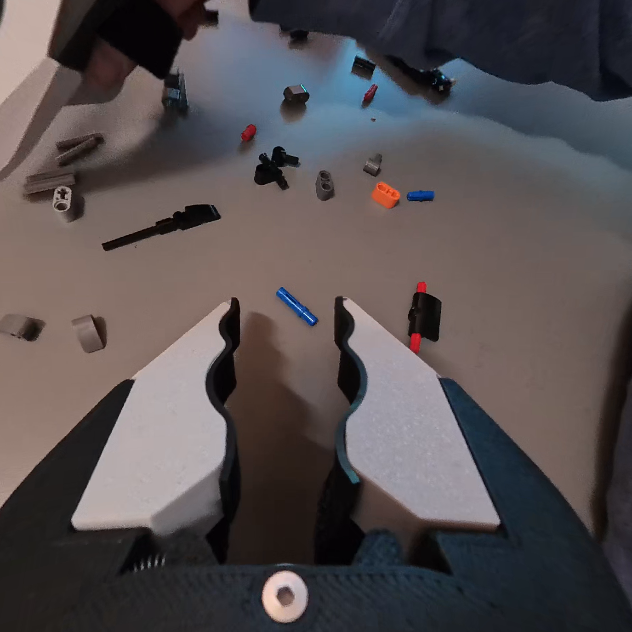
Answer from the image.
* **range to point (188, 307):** 17.0cm
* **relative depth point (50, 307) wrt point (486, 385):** -3.9cm
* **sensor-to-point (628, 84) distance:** 24.8cm
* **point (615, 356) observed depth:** 22.3cm
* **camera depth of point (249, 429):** 15.3cm
